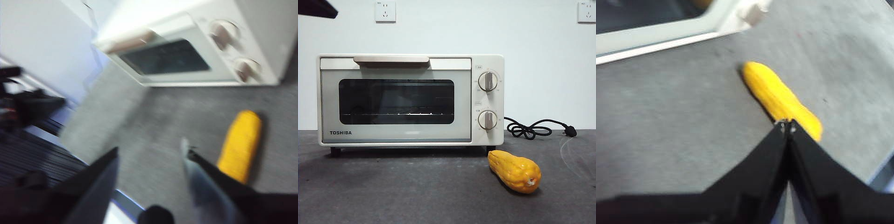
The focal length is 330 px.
gripper has to go right for the corn at (778,97)? Write 1 for yes and 0 for no.
Answer:
0
